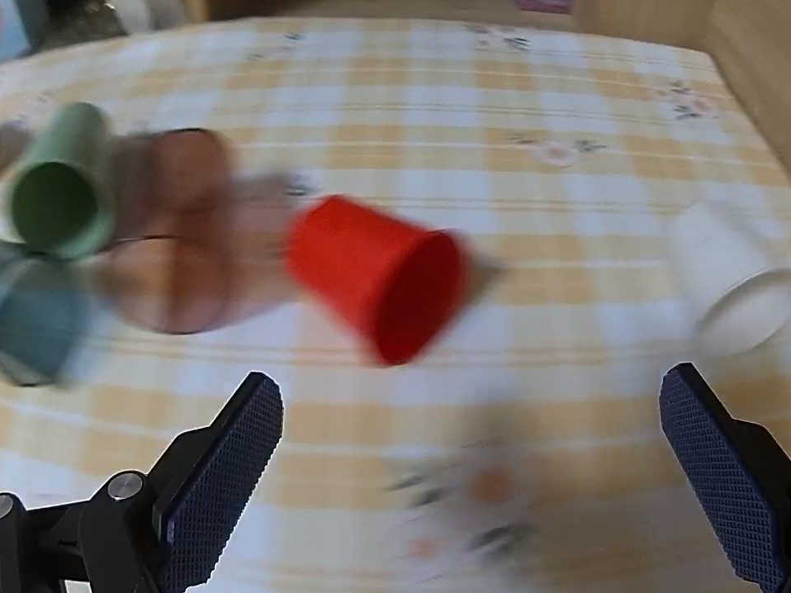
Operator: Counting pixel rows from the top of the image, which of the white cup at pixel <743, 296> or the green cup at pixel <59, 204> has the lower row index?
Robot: the green cup
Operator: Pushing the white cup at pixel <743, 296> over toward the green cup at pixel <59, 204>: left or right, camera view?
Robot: left
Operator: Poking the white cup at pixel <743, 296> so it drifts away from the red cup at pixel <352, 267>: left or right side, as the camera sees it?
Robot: left
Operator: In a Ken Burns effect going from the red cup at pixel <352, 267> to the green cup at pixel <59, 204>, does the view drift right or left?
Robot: left
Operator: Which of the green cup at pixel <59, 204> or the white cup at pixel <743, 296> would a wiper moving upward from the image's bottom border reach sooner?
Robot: the white cup
